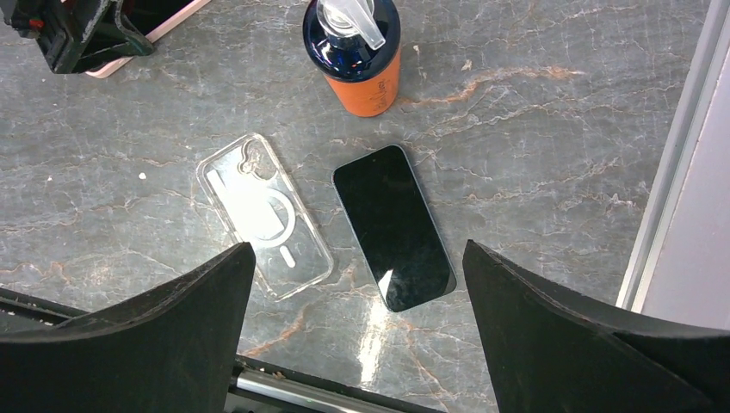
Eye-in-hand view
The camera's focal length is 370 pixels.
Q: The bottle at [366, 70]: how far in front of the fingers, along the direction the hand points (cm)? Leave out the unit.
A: 11.0
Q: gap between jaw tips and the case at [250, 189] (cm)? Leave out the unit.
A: 23.2
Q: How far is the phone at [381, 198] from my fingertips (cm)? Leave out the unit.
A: 19.0
